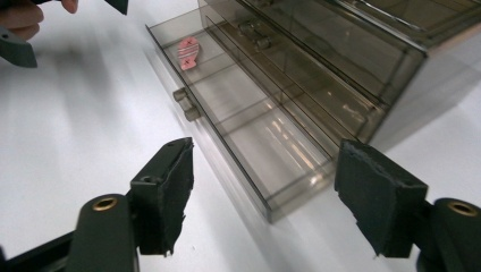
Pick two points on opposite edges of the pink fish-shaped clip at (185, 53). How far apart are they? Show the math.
Actual size ≈ 2.1 cm
Endpoints: (178, 53), (197, 53)
Size in pixels = 197 − 178 = 19 px
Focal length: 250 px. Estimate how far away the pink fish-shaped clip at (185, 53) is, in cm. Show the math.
Distance from the camera = focal length × actual size ÷ size in pixels = 250 × 2.1 ÷ 19 = 27.6 cm
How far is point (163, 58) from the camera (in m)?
0.267
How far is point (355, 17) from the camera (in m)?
0.113
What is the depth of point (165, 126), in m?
0.214
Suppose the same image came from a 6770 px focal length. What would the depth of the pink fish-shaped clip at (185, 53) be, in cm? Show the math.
Distance from the camera = focal length × actual size ÷ size in pixels = 6770 × 2.1 ÷ 19 = 748.3 cm
